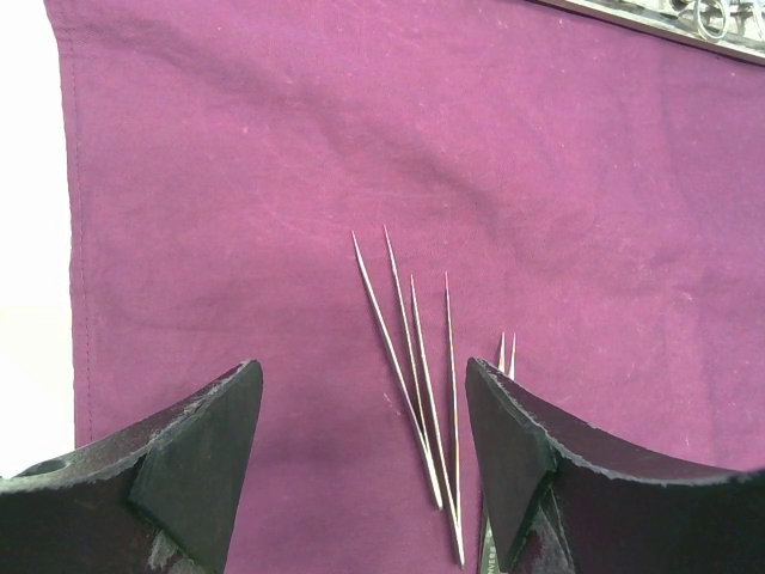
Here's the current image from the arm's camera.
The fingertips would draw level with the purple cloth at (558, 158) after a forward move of 5 inches.
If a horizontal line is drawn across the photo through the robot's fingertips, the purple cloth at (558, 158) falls above it.
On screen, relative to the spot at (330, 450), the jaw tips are higher.
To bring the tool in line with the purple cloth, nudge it right.
